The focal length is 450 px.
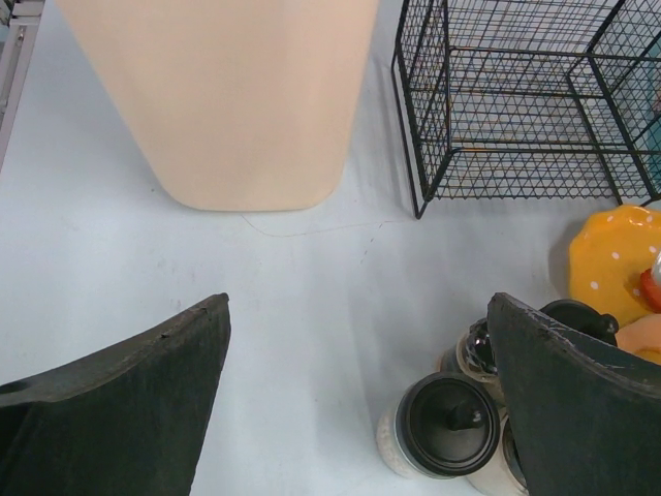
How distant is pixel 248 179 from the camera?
38.9 cm

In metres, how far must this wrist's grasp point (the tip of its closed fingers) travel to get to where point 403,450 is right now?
0.165

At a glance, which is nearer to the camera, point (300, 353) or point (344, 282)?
point (300, 353)

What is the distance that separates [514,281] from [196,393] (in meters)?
0.380

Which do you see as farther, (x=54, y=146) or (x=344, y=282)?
(x=54, y=146)

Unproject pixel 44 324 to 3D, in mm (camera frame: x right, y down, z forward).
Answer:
(-240, 65, 389)

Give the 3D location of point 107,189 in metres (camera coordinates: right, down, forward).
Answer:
(-0.218, -0.057, 0.452)

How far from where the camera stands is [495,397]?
0.972 ft

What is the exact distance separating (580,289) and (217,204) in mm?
361

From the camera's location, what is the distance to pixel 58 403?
6.9 centimetres

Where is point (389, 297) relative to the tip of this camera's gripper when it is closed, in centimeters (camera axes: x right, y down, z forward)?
(4.7, 2.7, 26.8)

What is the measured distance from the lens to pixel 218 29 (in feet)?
0.820

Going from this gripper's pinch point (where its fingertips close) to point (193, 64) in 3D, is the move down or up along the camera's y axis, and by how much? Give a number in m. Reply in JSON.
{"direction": "up", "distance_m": 0.130}

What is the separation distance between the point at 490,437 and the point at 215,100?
27.7cm

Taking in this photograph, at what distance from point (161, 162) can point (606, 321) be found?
353mm

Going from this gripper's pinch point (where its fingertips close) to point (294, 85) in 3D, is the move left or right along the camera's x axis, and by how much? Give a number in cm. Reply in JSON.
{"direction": "left", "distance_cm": 3.2}

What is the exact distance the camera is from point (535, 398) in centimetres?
10.5

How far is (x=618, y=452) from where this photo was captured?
7.1 centimetres

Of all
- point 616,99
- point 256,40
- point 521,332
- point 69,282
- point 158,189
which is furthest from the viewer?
point 616,99

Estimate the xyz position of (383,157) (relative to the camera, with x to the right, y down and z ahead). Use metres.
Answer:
(0.060, -0.100, 0.491)

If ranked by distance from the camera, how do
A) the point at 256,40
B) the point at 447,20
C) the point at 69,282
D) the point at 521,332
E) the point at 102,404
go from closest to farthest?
the point at 102,404 < the point at 521,332 < the point at 256,40 < the point at 447,20 < the point at 69,282

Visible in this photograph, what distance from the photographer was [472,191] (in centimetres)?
47.5

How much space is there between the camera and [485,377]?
0.966 ft

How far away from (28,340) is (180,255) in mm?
136

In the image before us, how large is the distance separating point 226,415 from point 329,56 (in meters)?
0.282

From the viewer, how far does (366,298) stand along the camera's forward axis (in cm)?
41.5
